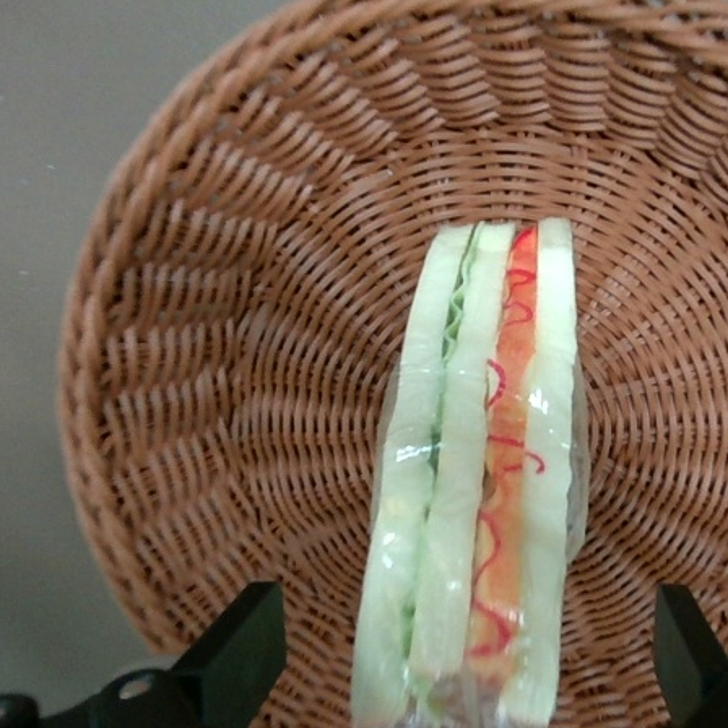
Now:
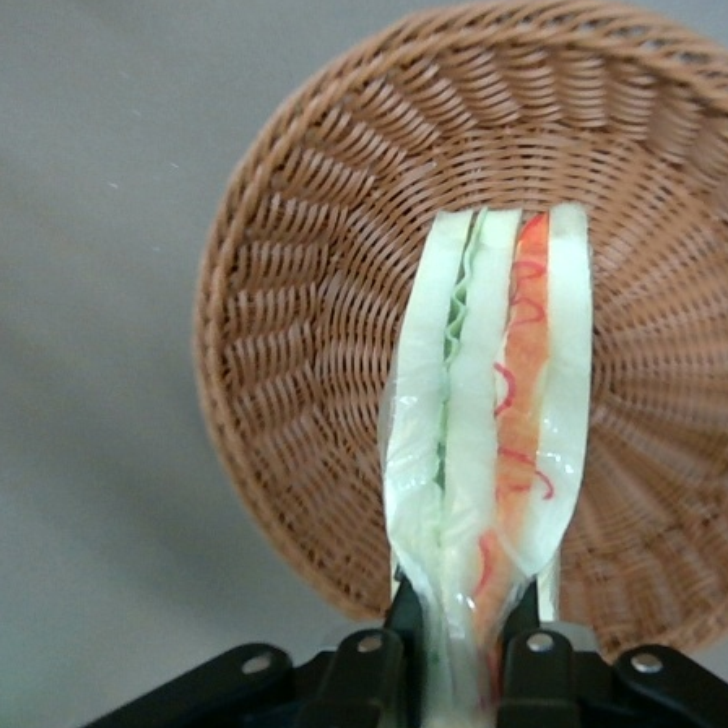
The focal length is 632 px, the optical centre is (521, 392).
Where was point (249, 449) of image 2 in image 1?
[135, 538]
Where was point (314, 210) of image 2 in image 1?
[231, 225]
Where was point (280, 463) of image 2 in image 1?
[179, 554]
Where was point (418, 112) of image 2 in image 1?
[369, 104]
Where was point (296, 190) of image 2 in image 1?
[205, 198]
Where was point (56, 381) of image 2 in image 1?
out of view
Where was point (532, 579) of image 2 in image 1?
moved
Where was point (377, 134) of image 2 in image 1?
[316, 129]
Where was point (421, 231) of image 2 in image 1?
[372, 255]
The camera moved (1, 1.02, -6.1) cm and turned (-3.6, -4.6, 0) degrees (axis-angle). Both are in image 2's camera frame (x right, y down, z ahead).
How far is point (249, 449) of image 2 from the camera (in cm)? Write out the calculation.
In image 1: (135, 538)
Lens distortion: small
With the camera's turn undone = (135, 538) rotated by (3.6, 4.6, 0) degrees = (206, 491)
Disparity in x = 206 − 249 = -43 px
Pixels from centre = 206 − 521 = -315 px
Depth = (focal length × move right − pixels from centre × move ahead) / disparity = (632 × 1 − (-315) × (-6.1)) / (-43) = (632 − 1921.5) / (-43) = -1289.5 / (-43) = 30.0 cm
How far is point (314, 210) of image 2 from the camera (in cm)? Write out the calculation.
In image 1: (231, 225)
Lens distortion: small
With the camera's turn undone = (231, 225) rotated by (3.6, 4.6, 0) degrees = (286, 188)
Disparity in x = 286 − 314 = -28 px
Pixels from centre = 286 − 521 = -235 px
Depth = (focal length × move right − pixels from centre × move ahead) / disparity = (632 × 1 − (-235) × (-6.1)) / (-28) = (632 − 1433.5) / (-28) = -801.5 / (-28) = 28.6 cm
